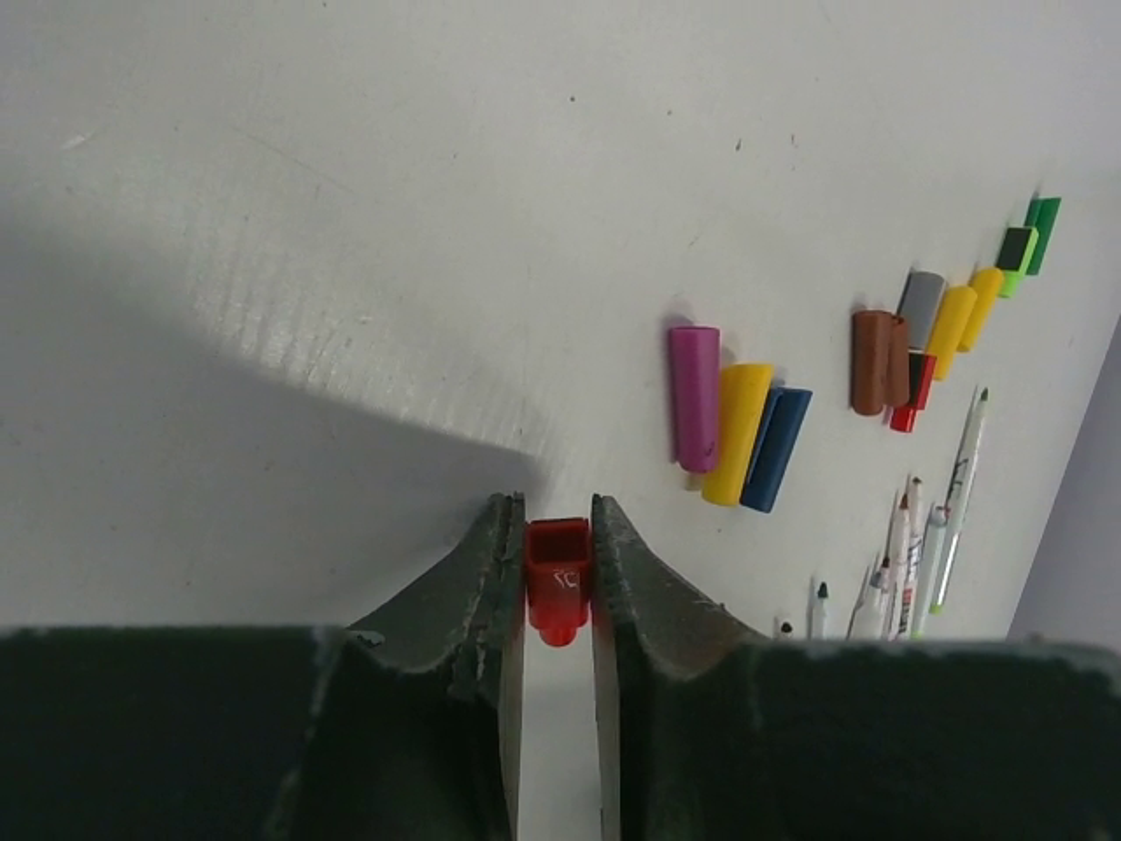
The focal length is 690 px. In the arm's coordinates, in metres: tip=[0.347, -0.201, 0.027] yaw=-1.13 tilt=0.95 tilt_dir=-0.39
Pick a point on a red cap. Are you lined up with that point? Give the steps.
Red cap: pixel (557, 544)
Where the gripper would land if lowered straight down: (528, 497)
Offset right in the image ≈ -0.011 m, ignoring height (the point only appears right of the landing spot because of the viewpoint)
Offset up in the image ≈ 0.000 m
Image right, in the arm's axes = (cos(yaw), sin(yaw)) = (cos(-1.13), sin(-1.13)) = (0.427, -0.904)
Image up, in the arm's axes = (-sin(yaw), cos(yaw)) = (0.904, 0.427)
Move = offset right × image right + offset up × image up = -0.011 × (0.427, -0.904) + 0.000 × (0.904, 0.427) = (-0.005, 0.010) m
Target = tip + move = (0.347, -0.201) + (-0.005, 0.010) = (0.342, -0.191) m
Distance to move = √((-0.005)² + 0.010²) = 0.011 m
Lined up (within 0.02 m)? 0.011 < 0.02, so yes
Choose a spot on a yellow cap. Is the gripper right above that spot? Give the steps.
Yellow cap: pixel (745, 384)
Where the gripper would land if lowered straight down: (528, 497)
Offset right in the image ≈ 0.070 m
Offset up in the image ≈ 0.017 m
Image right, in the arm's axes = (cos(yaw), sin(yaw)) = (cos(-1.13), sin(-1.13)) = (0.427, -0.904)
Image up, in the arm's axes = (-sin(yaw), cos(yaw)) = (0.904, 0.427)
Move = offset right × image right + offset up × image up = 0.070 × (0.427, -0.904) + 0.017 × (0.904, 0.427) = (0.045, -0.056) m
Target = tip + move = (0.347, -0.201) + (0.045, -0.056) = (0.392, -0.257) m
Distance to move = √(0.045² + (-0.056)²) = 0.072 m
Lined up (within 0.02 m)? 0.072 ≥ 0.02, so no
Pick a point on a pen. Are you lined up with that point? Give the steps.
Pen: pixel (958, 491)
Where the gripper would land if lowered straight down: (528, 497)
Offset right in the image ≈ 0.314 m
Offset up in the image ≈ -0.085 m
Image right, in the arm's axes = (cos(yaw), sin(yaw)) = (cos(-1.13), sin(-1.13)) = (0.427, -0.904)
Image up, in the arm's axes = (-sin(yaw), cos(yaw)) = (0.904, 0.427)
Move = offset right × image right + offset up × image up = 0.314 × (0.427, -0.904) + (-0.085) × (0.904, 0.427) = (0.057, -0.320) m
Target = tip + move = (0.347, -0.201) + (0.057, -0.320) = (0.404, -0.521) m
Distance to move = √(0.057² + (-0.320)²) = 0.325 m
Lined up (within 0.02 m)? 0.325 ≥ 0.02, so no
